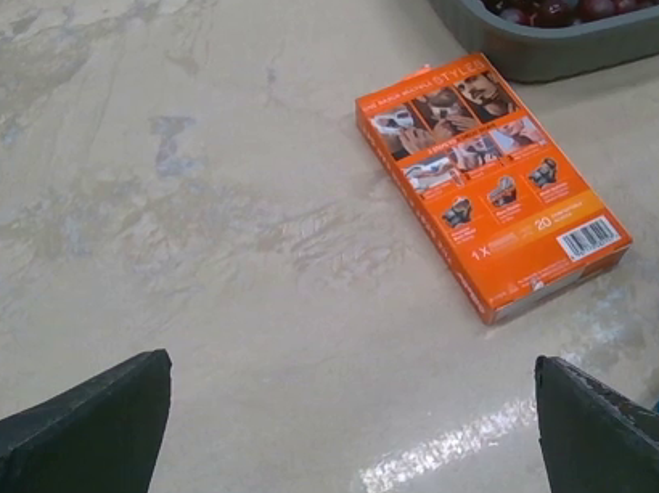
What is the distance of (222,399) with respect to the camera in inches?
13.89

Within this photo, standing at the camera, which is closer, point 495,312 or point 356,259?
point 495,312

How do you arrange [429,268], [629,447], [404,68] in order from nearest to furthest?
[629,447] < [429,268] < [404,68]

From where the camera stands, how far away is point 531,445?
0.325m

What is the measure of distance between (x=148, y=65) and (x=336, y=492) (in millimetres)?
341

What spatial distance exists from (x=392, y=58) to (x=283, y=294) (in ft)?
0.682

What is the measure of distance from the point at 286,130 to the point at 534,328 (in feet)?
0.708

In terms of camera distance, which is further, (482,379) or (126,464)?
(482,379)

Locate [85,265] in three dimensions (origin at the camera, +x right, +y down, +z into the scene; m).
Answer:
(-0.151, 0.012, 0.403)

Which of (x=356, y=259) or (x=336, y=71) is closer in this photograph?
(x=356, y=259)

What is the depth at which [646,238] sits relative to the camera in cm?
38.1

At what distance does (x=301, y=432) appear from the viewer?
339mm

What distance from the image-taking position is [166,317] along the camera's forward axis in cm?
38.1

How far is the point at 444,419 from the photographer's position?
1.103 ft

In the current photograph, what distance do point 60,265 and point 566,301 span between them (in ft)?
1.026

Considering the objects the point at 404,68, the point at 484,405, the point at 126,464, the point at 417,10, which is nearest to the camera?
the point at 126,464

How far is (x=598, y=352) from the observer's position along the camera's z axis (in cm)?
34.7

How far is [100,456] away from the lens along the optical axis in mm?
113

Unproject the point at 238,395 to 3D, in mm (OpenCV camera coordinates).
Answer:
(-50, 84, 353)

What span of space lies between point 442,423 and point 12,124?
0.366 meters

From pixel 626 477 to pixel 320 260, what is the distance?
1.011ft

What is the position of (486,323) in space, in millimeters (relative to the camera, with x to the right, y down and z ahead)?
(91, 45, 358)

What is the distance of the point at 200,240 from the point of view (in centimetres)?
40.6
